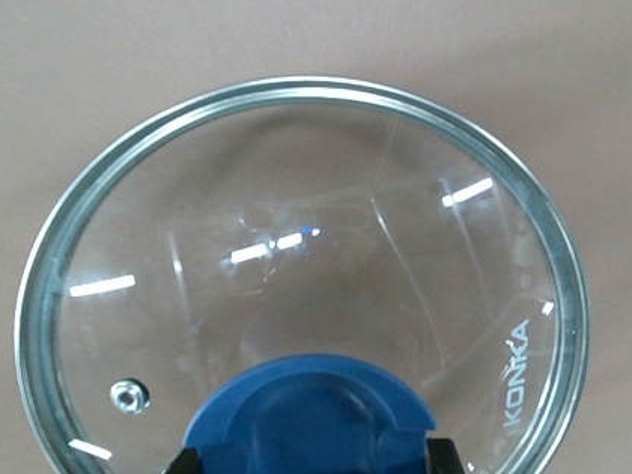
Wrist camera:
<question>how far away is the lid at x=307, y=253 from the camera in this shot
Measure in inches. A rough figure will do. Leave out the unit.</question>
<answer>10</answer>
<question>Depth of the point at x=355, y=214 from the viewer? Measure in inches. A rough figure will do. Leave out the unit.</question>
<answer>10</answer>
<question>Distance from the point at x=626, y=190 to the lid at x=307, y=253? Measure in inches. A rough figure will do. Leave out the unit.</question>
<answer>6</answer>
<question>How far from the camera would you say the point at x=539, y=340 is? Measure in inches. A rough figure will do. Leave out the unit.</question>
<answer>9</answer>
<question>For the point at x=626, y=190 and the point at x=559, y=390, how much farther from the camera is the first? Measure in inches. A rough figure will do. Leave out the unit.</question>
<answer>2</answer>
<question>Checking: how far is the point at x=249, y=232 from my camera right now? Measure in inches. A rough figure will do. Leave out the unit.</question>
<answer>10</answer>
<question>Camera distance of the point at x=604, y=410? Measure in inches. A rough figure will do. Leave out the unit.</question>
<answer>11</answer>
